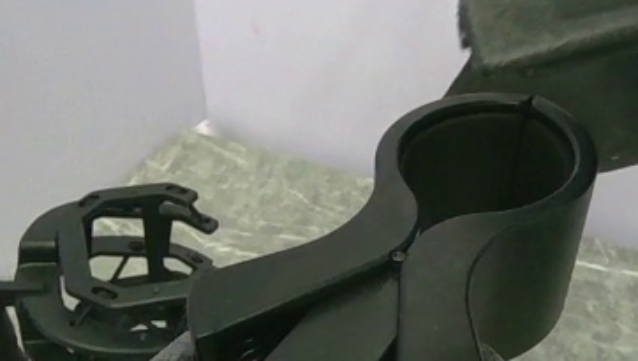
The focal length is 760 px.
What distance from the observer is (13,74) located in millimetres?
568

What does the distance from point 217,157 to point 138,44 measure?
12.2cm

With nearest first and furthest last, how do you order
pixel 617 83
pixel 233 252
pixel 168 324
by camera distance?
pixel 617 83 < pixel 168 324 < pixel 233 252

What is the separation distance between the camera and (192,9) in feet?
2.443

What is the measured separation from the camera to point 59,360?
287 mm

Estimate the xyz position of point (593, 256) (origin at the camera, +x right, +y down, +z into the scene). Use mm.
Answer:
(229, 63, 615)

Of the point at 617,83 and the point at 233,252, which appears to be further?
the point at 233,252

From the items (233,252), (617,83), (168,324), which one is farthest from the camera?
(233,252)

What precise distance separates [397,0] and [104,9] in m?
0.237

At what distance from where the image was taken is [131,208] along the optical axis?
353mm

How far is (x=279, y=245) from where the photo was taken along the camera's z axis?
2.047 feet

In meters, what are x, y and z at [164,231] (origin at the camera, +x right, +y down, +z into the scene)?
(-0.071, 0.025, 0.359)

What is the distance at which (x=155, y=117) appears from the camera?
732 mm

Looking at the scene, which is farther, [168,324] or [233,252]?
[233,252]

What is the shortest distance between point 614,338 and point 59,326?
1.325 feet

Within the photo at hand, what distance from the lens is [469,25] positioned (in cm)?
10.5

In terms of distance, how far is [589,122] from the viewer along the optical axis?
0.632 feet

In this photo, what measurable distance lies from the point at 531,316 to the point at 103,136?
566 millimetres

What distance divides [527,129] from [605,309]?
43.4 cm

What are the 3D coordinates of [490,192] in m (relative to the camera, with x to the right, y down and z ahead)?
(0.042, 0.003, 0.183)

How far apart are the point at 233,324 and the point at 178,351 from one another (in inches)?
0.42

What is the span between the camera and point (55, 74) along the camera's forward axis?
60.5 centimetres
